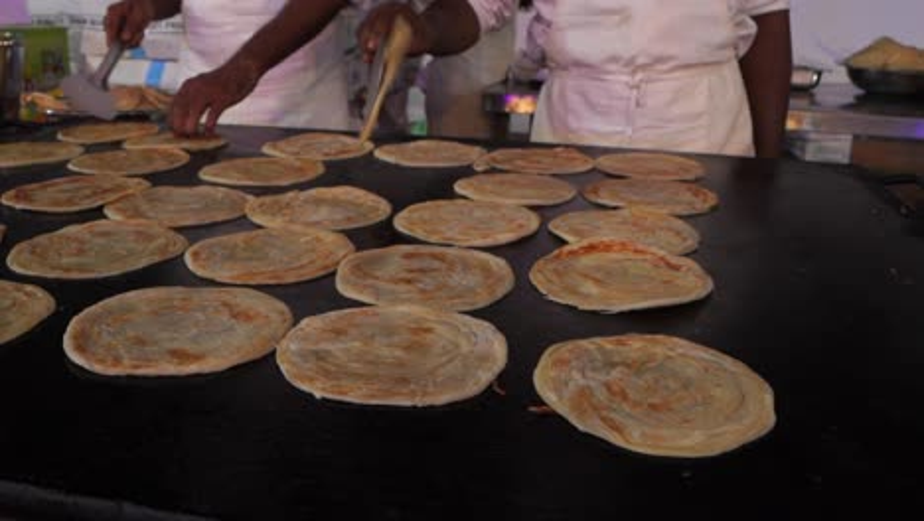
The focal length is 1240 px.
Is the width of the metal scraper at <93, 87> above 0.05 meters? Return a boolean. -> True
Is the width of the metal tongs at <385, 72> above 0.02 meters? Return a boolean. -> True
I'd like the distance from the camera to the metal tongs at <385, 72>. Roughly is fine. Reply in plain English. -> About 2.0 meters.
